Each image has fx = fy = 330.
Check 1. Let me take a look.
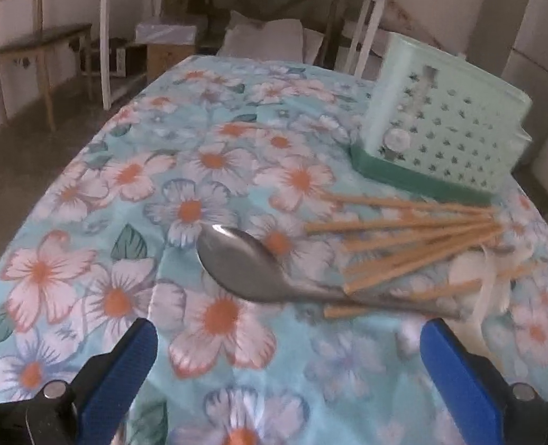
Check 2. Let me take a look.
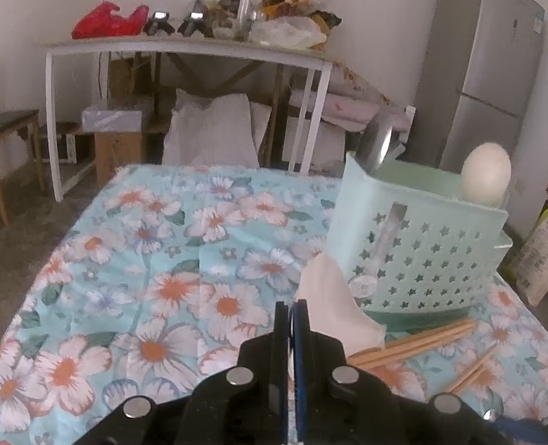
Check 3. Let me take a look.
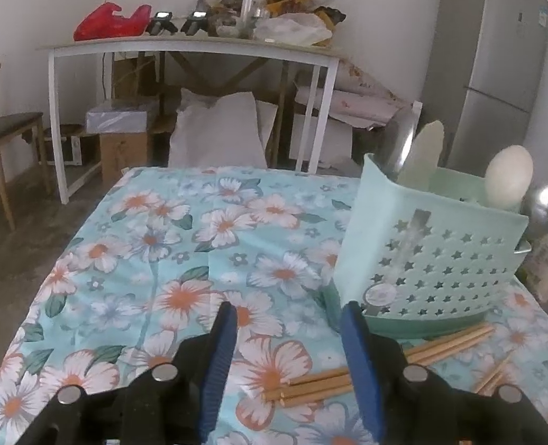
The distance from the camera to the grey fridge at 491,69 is 147.7 cm.
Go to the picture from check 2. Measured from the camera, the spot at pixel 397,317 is 27.2 cm away.
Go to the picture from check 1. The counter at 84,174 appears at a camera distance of 24.2 cm.
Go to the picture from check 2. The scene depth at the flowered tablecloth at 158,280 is 28.2 cm.
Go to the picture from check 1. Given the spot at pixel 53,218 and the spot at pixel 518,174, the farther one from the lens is the spot at pixel 518,174.
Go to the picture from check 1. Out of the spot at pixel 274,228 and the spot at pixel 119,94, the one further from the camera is the spot at pixel 119,94.
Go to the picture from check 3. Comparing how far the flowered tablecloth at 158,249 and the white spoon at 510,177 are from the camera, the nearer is the white spoon.
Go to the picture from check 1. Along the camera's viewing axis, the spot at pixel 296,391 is 14.8 cm out.
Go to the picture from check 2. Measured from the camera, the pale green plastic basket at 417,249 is 23.3 cm away.
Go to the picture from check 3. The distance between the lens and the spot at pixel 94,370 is 17.8 cm.
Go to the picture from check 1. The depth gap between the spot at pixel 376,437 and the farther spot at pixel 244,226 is 8.8 cm.
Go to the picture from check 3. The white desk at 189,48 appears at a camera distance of 97.1 cm.
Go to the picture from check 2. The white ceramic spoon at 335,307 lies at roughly 14.8 cm from the camera.
